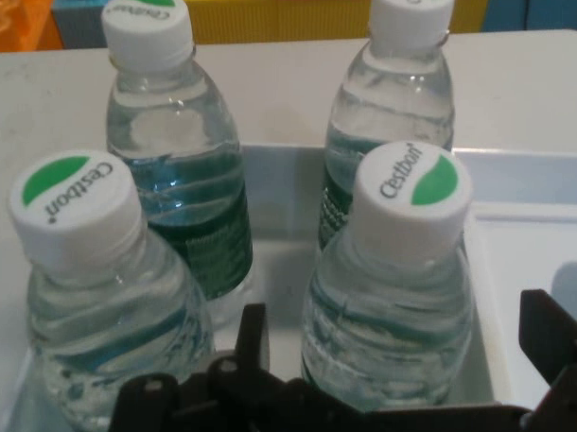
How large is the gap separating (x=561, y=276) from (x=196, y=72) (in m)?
0.194

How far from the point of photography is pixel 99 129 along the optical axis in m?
0.460

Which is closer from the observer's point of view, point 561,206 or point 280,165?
point 561,206

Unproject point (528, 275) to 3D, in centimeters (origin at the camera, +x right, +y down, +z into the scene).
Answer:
(11.4, 2.8, 27.5)

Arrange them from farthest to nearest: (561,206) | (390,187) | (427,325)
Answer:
(561,206) → (427,325) → (390,187)

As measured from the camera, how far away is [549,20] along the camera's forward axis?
0.836 metres

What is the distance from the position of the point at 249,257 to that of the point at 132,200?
0.553 feet

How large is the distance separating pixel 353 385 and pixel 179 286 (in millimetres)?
67

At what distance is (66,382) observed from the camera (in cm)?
17.9

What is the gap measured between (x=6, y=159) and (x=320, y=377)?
340mm

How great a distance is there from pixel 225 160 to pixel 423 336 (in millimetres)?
124

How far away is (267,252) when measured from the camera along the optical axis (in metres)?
0.377

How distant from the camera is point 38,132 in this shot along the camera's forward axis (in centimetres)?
45.7

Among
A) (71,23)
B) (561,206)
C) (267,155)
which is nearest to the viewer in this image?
(561,206)

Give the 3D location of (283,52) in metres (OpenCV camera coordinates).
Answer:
(-0.005, -0.153, 0.535)

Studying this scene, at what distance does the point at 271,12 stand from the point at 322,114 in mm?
329

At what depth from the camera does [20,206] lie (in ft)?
0.479

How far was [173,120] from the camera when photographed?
9.33 inches

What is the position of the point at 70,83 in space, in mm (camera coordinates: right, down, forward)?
(-189, -115, 500)

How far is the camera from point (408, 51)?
23.2cm

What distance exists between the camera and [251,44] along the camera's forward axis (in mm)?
543

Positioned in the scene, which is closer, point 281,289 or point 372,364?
point 372,364

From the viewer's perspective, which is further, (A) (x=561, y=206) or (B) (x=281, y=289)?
(B) (x=281, y=289)
